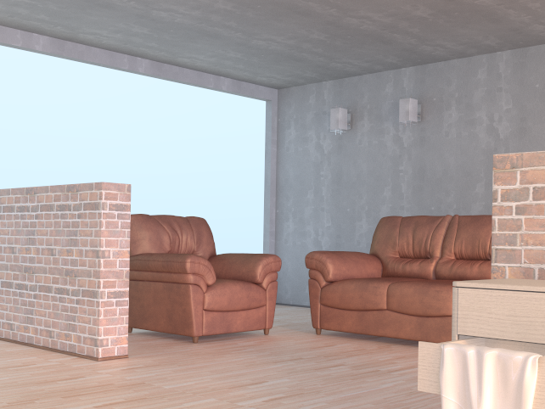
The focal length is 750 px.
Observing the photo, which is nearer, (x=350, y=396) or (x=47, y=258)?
(x=350, y=396)

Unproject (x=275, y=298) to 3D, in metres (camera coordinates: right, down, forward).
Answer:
(0.02, 0.73, 5.82)

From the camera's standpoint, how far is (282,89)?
8.68 metres

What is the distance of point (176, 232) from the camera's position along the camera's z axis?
5983mm

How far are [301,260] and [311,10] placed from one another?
10.9 feet

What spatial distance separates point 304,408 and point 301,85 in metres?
5.68

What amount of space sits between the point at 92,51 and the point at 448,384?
5.80 meters

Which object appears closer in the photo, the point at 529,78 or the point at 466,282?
the point at 466,282

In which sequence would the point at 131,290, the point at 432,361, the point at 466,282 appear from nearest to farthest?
1. the point at 432,361
2. the point at 466,282
3. the point at 131,290

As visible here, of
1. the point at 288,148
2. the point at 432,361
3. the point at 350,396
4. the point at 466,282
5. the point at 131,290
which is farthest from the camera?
the point at 288,148

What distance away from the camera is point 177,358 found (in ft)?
15.1

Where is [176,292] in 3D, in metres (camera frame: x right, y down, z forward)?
(-0.67, 0.62, 5.33)

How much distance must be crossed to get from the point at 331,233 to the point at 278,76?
1.76 m

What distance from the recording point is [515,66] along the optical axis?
661 centimetres

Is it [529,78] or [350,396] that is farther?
[529,78]

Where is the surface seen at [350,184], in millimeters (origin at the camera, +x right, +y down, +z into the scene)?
(818, -209, 7896)

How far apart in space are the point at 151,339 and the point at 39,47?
9.44 feet

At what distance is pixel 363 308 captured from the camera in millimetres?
5480

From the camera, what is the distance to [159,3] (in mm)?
5717

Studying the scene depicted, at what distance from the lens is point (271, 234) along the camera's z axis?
8.62m

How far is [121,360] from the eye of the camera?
4.52 metres

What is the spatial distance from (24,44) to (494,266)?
5.13 metres

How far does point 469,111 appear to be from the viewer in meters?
6.92
